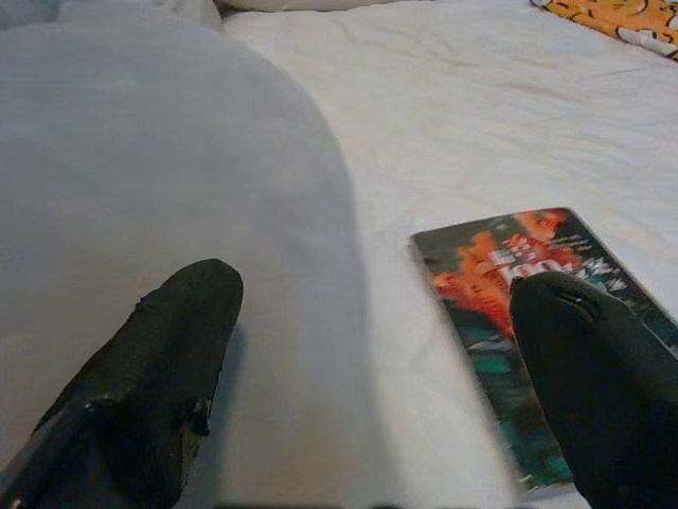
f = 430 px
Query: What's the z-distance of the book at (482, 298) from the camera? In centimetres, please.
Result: Roughly 30 cm.
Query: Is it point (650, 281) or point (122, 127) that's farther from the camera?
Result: It's point (650, 281).
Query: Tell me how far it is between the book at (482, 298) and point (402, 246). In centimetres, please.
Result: It comes to 9 cm.
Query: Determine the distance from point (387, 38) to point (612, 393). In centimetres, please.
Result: Roughly 84 cm in a straight line.
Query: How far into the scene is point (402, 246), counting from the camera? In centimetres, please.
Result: Point (402, 246) sits about 37 cm away.
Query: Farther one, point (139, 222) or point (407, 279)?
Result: The more distant is point (407, 279).
